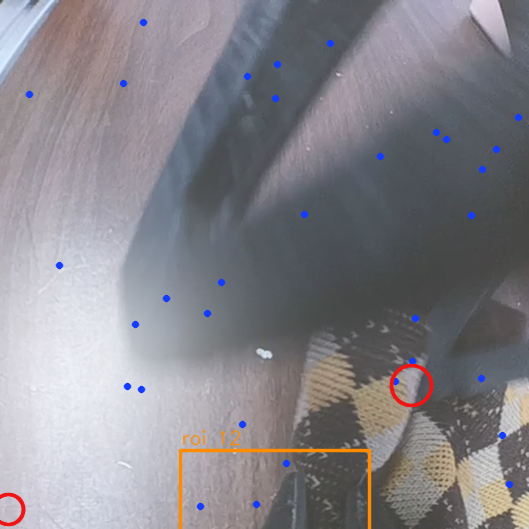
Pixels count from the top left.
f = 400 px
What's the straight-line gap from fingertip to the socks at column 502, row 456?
0.064 metres.
